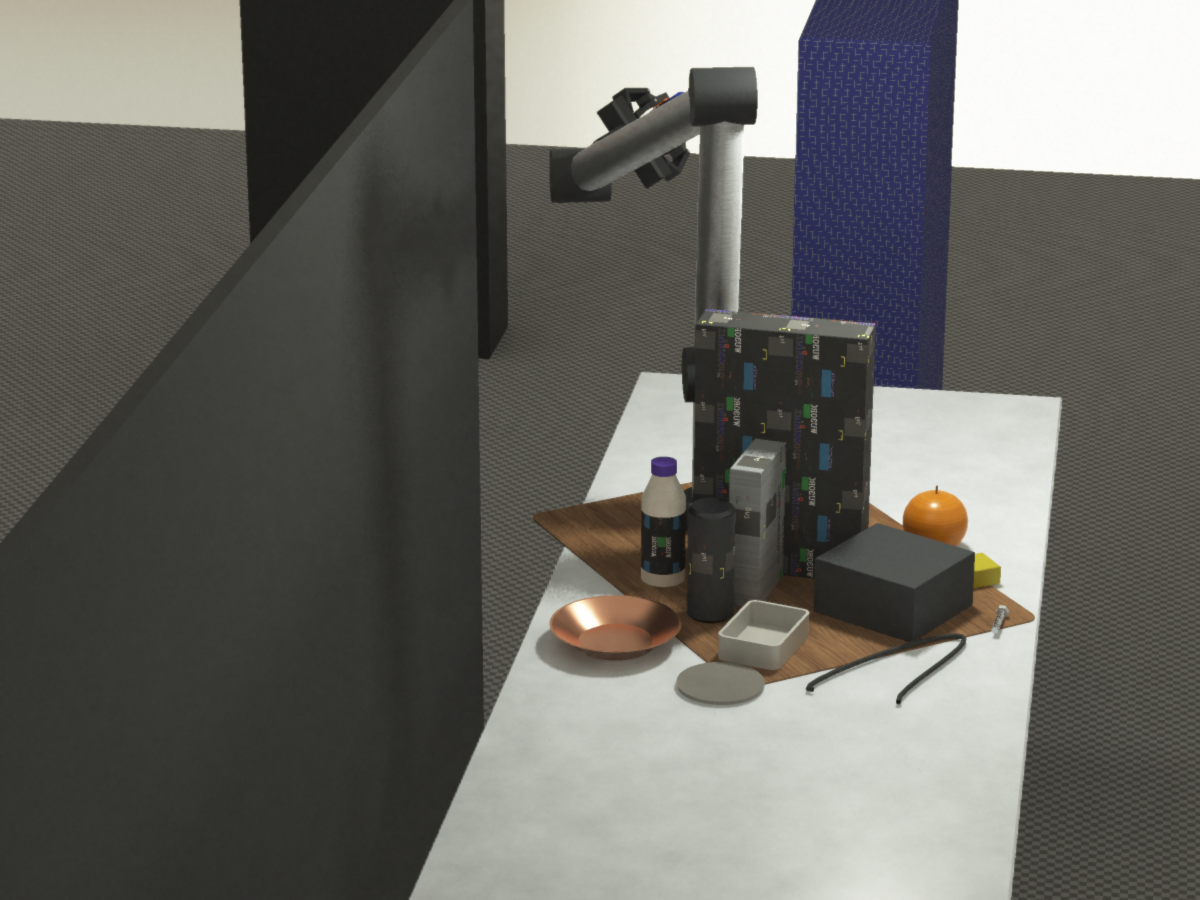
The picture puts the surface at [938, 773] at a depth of 329 cm.
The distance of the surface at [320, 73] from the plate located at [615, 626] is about 328 cm.
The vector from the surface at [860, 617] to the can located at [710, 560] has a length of 18 cm.
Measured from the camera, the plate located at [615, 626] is 360 cm away.
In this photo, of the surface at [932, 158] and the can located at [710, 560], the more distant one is the surface at [932, 158].
